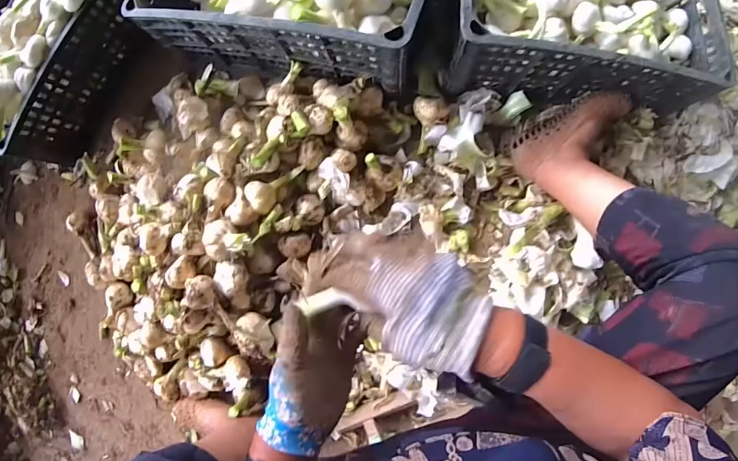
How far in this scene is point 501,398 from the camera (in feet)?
1.014

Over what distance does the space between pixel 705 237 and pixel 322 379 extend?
415mm

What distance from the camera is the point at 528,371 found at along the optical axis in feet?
0.924

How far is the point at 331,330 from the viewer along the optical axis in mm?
346

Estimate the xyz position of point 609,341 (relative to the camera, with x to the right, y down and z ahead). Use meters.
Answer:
(0.252, 0.122, 0.376)

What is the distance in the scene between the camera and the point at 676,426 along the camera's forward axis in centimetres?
22.4

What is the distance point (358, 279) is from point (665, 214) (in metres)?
0.361

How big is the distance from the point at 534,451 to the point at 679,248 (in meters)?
0.279

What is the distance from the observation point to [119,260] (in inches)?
23.90

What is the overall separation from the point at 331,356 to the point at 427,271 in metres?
0.112

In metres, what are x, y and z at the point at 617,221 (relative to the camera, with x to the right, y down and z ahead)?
(0.305, -0.011, 0.444)

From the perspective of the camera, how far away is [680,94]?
50.7 cm

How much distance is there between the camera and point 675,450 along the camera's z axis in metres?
0.206

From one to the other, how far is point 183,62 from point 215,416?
0.613 meters

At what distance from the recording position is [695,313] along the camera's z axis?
31.1 centimetres

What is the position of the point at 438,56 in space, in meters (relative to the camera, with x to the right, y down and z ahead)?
(0.110, -0.298, 0.657)

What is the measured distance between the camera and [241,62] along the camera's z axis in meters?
0.642

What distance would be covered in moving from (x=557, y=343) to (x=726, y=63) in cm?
52.8
